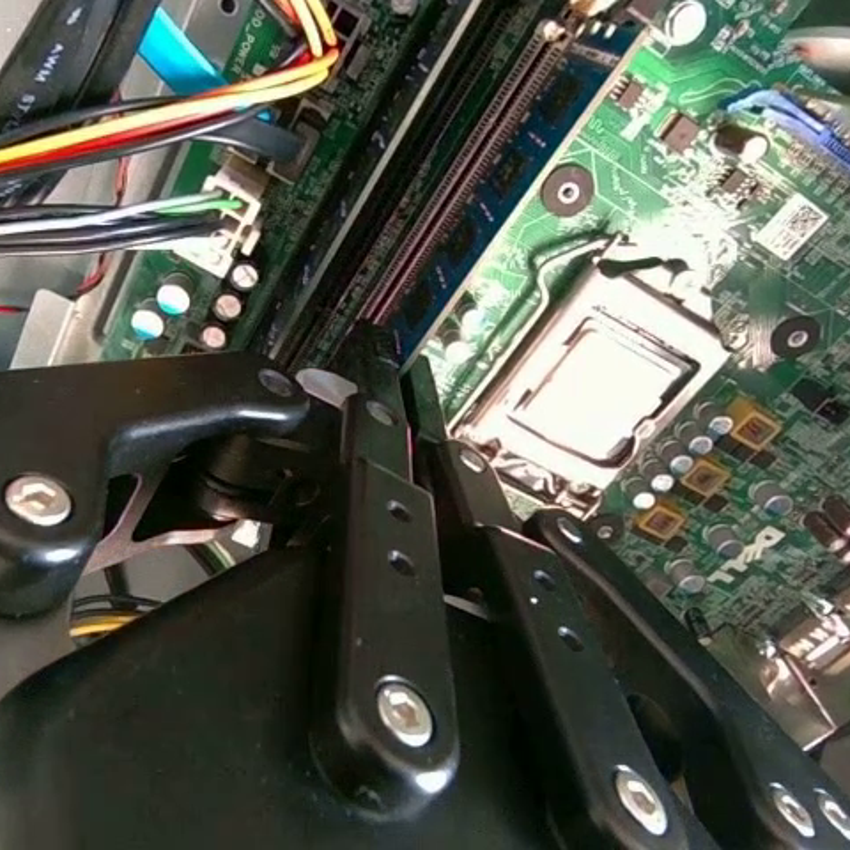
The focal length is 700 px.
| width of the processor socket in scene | 5.6cm |
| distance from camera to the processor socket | 17.7cm |
